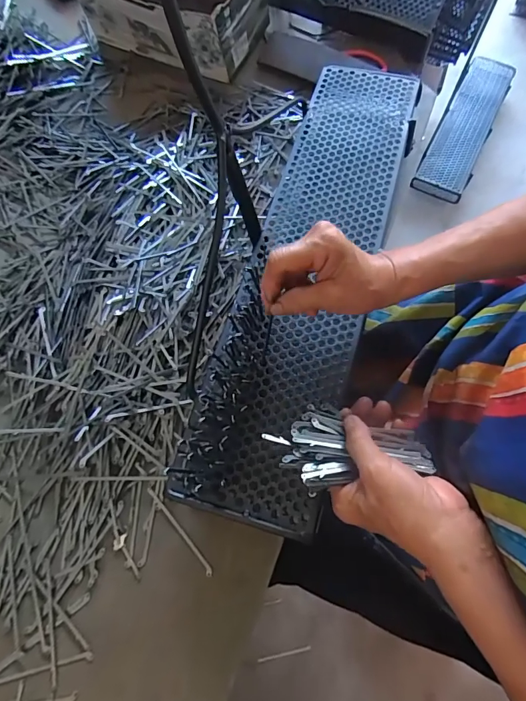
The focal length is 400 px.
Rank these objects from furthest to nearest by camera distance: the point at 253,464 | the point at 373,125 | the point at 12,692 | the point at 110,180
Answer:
the point at 110,180 → the point at 373,125 → the point at 12,692 → the point at 253,464

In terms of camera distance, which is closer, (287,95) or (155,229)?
(155,229)

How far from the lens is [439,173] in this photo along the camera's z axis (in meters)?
1.09

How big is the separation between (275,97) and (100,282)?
1.379 feet

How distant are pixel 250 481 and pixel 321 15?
0.80 metres

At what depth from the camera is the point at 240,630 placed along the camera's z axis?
0.43 metres

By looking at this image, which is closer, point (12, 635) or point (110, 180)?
point (12, 635)

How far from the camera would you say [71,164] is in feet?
2.01

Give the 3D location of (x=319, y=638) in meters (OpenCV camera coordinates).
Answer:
(0.126, 0.596, 0.908)

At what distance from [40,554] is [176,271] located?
1.104 feet

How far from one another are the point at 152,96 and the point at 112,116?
76 millimetres

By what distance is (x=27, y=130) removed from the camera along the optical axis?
0.64m

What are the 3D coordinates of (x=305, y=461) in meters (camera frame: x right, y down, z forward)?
(0.036, 0.087, 0.333)

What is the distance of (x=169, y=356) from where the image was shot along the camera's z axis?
1.585 feet

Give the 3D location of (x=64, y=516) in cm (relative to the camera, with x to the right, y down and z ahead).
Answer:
(-21.0, 17.4, 47.6)

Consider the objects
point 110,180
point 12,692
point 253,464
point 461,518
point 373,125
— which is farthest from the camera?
point 110,180

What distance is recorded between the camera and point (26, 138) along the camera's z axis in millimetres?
637

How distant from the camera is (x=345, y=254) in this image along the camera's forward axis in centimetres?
30.3

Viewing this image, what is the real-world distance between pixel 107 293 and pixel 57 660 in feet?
1.23

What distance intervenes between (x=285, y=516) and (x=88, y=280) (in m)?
0.37

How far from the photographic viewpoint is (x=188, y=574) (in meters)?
0.45

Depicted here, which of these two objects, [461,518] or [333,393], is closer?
[461,518]

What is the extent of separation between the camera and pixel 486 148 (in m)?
1.14
